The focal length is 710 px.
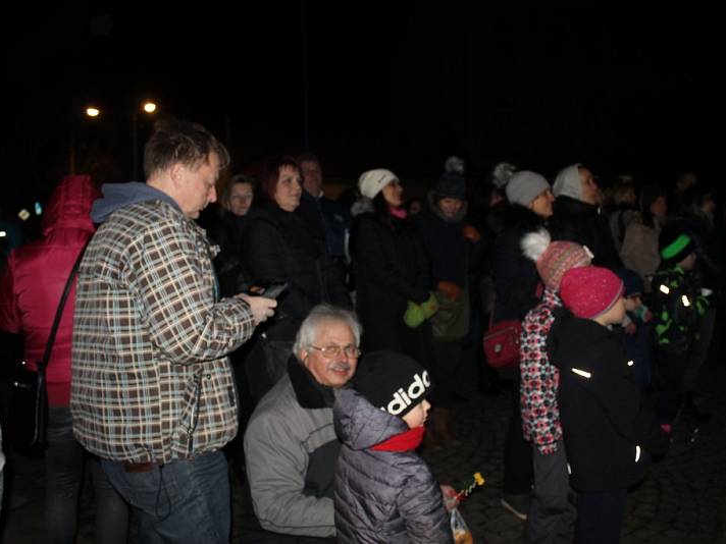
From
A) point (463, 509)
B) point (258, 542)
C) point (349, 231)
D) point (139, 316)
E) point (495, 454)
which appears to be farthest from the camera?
point (349, 231)

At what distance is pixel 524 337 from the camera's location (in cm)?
374

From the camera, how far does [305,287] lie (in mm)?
4573

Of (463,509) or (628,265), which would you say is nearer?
(463,509)

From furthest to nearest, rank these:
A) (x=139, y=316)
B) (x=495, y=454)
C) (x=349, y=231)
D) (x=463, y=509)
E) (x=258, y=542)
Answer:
(x=349, y=231) > (x=495, y=454) > (x=463, y=509) > (x=258, y=542) > (x=139, y=316)

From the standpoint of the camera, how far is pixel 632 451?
10.7 ft

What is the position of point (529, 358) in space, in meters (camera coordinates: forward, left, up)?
(3.69, -0.87, -0.45)

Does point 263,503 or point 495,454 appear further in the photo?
point 495,454

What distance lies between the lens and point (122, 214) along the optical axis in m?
2.45

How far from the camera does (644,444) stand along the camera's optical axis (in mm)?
3222

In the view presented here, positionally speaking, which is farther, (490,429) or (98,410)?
(490,429)

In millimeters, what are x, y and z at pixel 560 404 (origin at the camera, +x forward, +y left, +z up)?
(3364, -943, -636)

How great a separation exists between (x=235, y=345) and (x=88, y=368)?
0.54 metres

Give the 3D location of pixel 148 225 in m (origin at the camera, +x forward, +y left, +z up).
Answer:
(2.35, 0.71, 0.15)

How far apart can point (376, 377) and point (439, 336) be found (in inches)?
127

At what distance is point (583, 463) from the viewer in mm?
3269

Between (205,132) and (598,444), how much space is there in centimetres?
221

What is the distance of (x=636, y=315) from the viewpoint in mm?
4865

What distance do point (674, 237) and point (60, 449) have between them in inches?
179

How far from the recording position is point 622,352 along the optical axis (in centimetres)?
325

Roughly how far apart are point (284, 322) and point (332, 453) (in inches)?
61.7

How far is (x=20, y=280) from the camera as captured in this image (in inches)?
130

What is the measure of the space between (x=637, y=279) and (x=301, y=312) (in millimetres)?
2259
